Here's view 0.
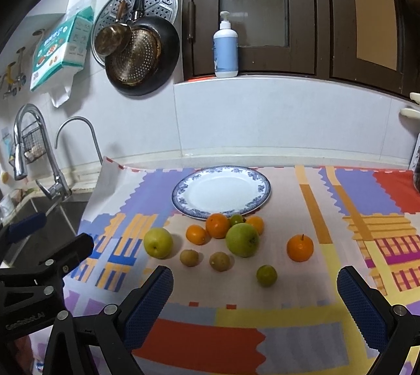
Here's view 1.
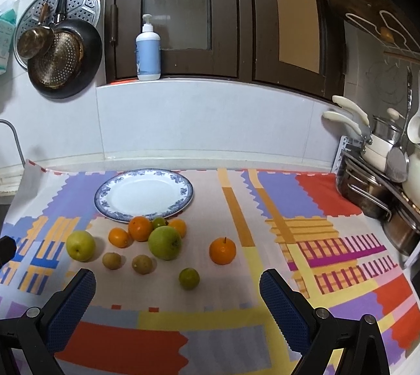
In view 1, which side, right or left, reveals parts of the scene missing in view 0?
right
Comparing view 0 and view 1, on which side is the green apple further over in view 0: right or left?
right
